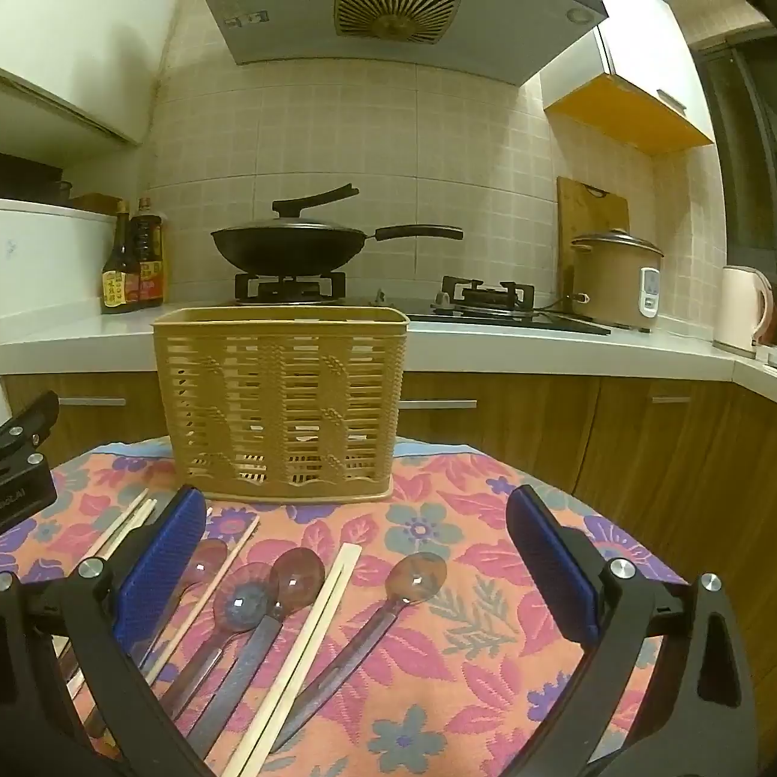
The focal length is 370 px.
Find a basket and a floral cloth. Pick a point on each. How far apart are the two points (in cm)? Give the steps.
Basket: at (279, 399), depth: about 25.4 cm
Floral cloth: at (473, 667), depth: about 14.6 cm
Offset across the image: about 18.1 cm
Depth offset = 25.4 - 14.6 = 10.8 cm
Straight-line distance = sqrt(offset across the image^2 + depth offset^2) = sqrt(18.1^2 + 10.8^2) = 21.1 cm
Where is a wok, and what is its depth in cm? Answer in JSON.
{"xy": [289, 245], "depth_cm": 59.3}
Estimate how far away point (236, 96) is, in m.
0.779
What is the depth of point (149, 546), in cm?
7.2
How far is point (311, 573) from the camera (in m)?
0.210
